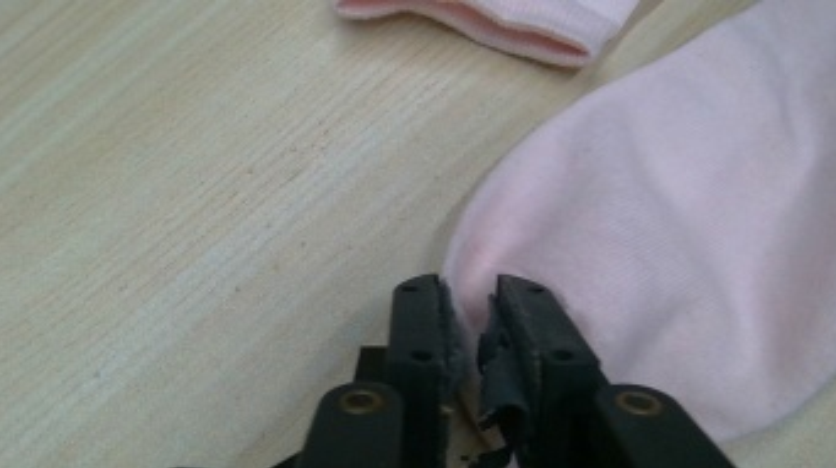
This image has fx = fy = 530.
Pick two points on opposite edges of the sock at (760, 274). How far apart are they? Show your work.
True span: about 8.1 cm
Endpoints: (649, 68), (821, 387)
Span in pixels = sqrt((821 - 649)^2 + (387 - 68)^2) = 362 px
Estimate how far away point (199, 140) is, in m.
0.13
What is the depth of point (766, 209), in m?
0.11
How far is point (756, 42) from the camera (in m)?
0.13
